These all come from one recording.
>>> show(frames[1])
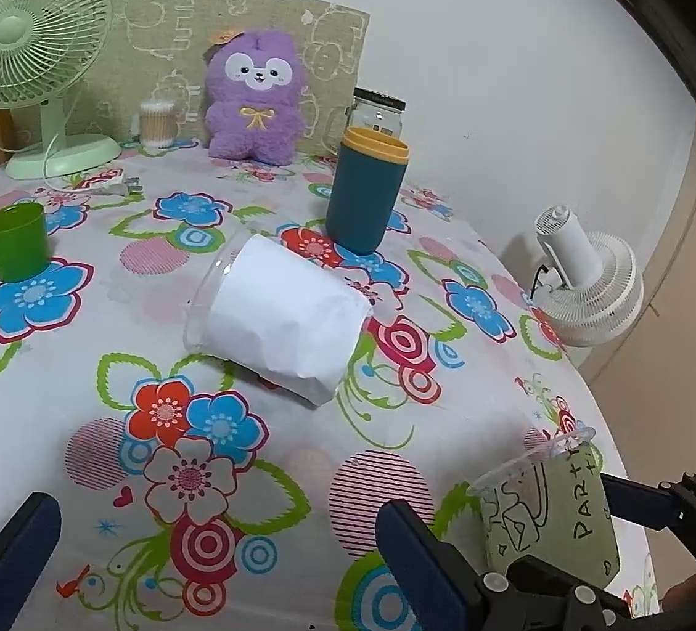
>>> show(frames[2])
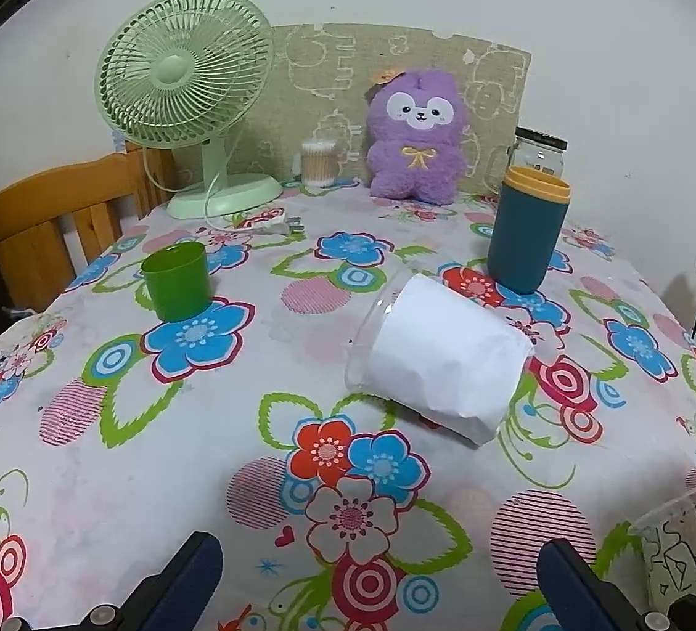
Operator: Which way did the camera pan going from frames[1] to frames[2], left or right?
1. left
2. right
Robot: 1. left
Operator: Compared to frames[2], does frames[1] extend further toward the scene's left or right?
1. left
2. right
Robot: 2. right
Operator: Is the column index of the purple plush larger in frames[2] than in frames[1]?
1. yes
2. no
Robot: 1. yes
